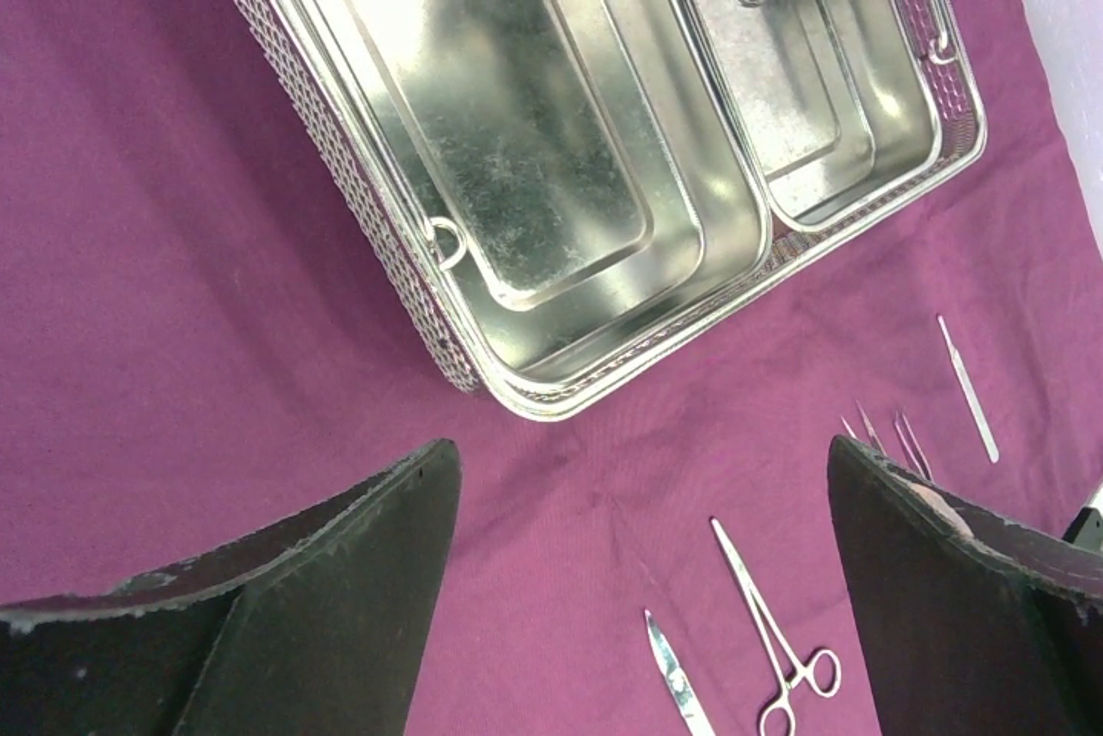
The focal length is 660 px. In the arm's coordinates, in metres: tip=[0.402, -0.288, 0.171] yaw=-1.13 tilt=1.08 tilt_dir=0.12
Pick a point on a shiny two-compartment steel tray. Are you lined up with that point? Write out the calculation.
Shiny two-compartment steel tray: at (578, 144)
Where the gripper would land if lowered straight down: (455, 448)
Gap right in the image: about 0.050 m
Gap up in the image: about 0.141 m
Image right, in the arm's axes = (cos(yaw), sin(yaw)) = (cos(-1.13), sin(-1.13)) = (0.427, -0.904)
Image up, in the arm's axes = (-sin(yaw), cos(yaw)) = (0.904, 0.427)
Move = gap right * image right + gap up * image up = 0.050 * (0.427, -0.904) + 0.141 * (0.904, 0.427) = (0.149, 0.015) m
New position = tip + move = (0.402, -0.288) + (0.149, 0.015) = (0.551, -0.273) m
Distance to move = sqrt(0.149^2 + 0.015^2) = 0.150 m
Lined up (within 0.02 m)? 0.150 >= 0.02, so no
